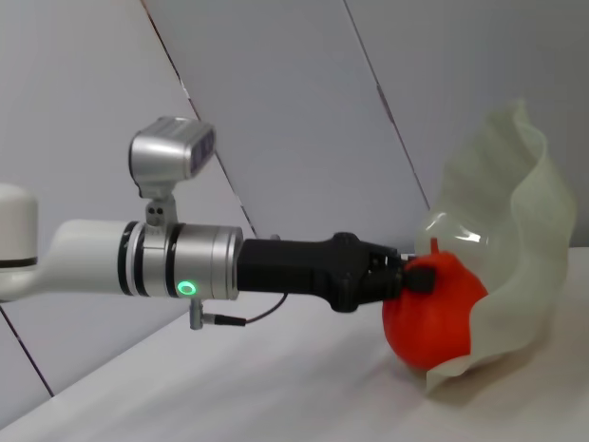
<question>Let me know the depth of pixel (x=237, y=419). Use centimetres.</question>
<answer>~51.5 centimetres.</answer>
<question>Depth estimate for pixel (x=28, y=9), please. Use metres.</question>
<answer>~0.818 metres.</answer>
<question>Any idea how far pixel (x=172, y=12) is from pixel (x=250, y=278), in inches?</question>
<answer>~23.9 inches.</answer>
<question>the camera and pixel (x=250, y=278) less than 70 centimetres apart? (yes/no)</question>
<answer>Yes.</answer>
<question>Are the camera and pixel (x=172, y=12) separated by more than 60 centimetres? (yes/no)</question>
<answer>Yes.</answer>
